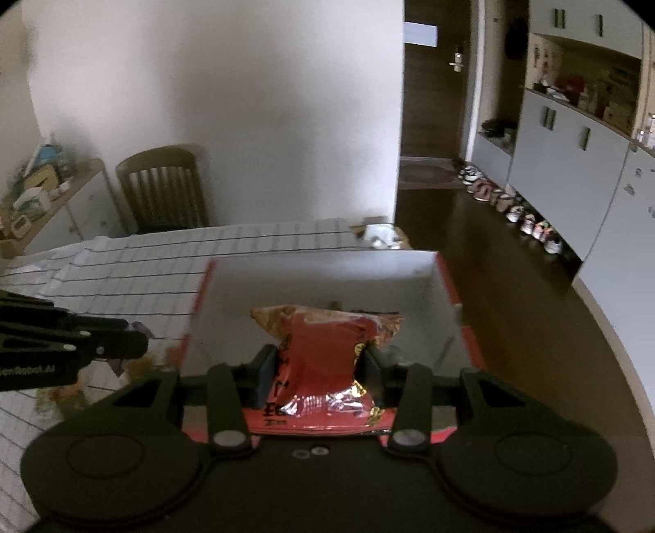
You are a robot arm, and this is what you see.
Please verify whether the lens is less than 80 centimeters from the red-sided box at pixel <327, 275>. yes
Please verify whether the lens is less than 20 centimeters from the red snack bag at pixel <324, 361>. yes
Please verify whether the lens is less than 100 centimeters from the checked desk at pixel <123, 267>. yes
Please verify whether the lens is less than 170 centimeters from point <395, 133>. yes
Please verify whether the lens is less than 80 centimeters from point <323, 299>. yes
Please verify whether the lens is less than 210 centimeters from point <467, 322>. yes
